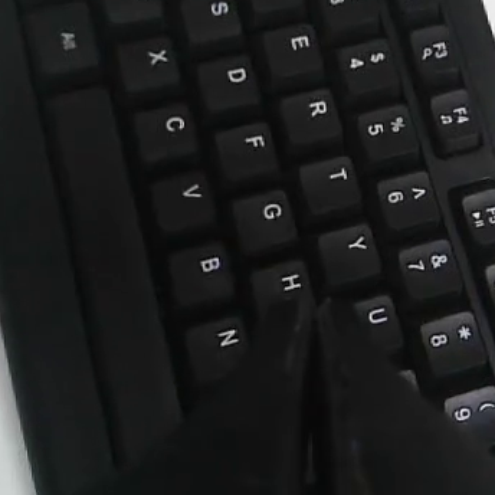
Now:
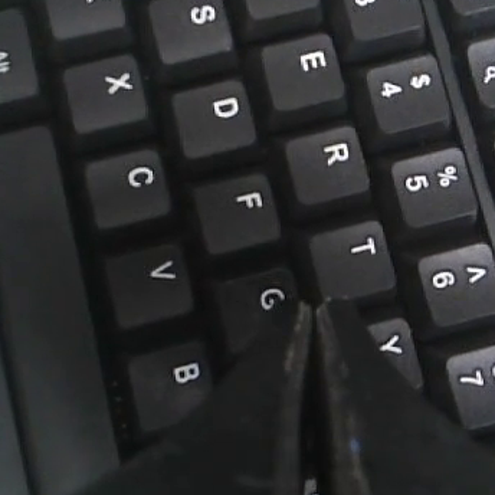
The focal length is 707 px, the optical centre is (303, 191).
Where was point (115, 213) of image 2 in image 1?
[157, 150]
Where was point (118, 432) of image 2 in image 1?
[162, 306]
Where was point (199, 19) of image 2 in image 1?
[217, 12]
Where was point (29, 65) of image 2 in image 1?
[91, 43]
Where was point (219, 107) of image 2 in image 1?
[232, 74]
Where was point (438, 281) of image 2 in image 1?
[392, 198]
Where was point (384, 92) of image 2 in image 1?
[352, 65]
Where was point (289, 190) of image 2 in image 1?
[284, 133]
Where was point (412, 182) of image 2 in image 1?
[372, 128]
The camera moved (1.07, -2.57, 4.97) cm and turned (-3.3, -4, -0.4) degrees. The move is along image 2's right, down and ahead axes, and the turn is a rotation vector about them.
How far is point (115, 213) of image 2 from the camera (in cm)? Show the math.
Match in image 1: (157, 150)
Lens distortion: small
Without the rotation = (157, 150) rotated by (3.3, 4, 0.4) degrees = (208, 109)
Disparity in y = 109 - 213 = -104 px
Pixels from centre = 109 - 191 = -82 px
Depth = (focal length × move down - pixels from centre × move ahead) / disparity = (707 × (-2.57) - (-82) × 4.97) / (-104) = (-1816.99 - (-407.54)) / (-104) = -1409.45 / (-104) = 13.6 cm
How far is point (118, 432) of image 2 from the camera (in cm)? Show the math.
Match in image 1: (162, 306)
Lens distortion: small
Without the rotation = (162, 306) rotated by (3.3, 4, 0.4) degrees = (213, 263)
Disparity in y = 263 - 432 = -169 px
Pixels from centre = 263 - 191 = 72 px
Depth = (focal length × move down - pixels from centre × move ahead) / disparity = (707 × (-2.57) - 72 × 4.97) / (-169) = (-1816.99 - 357.84) / (-169) = -2174.83 / (-169) = 12.9 cm
